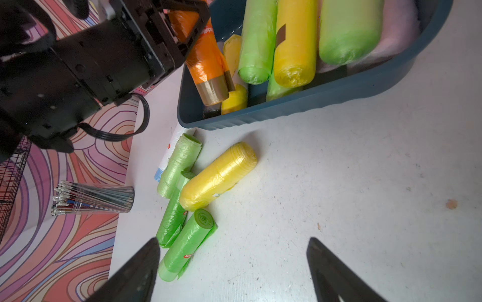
Q1. In standard image coordinates, where y grows downward, which of the pale green roll at (x=352, y=19) or the yellow roll at (x=236, y=161) has the larger y value?
A1. The yellow roll.

Q2. Hand placement for shoving the pale green roll at (x=352, y=19) toward the gripper: right or left side of it, from the camera's view?
A2. Right.

Q3. With zero at the image's left edge, would a horizontal ruler reading at the pale green roll at (x=352, y=19) exceed one at the yellow roll at (x=236, y=161)?
A3. Yes.

